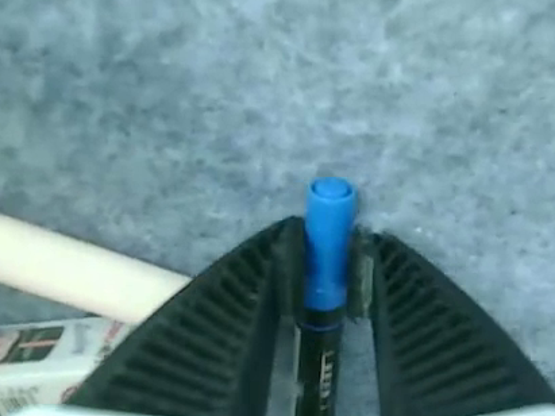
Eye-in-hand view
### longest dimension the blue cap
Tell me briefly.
It measures roughly 2.6 centimeters.

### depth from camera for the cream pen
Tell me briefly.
Approximately 11.6 centimeters.

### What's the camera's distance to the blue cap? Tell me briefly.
Roughly 11.3 centimeters from the viewpoint.

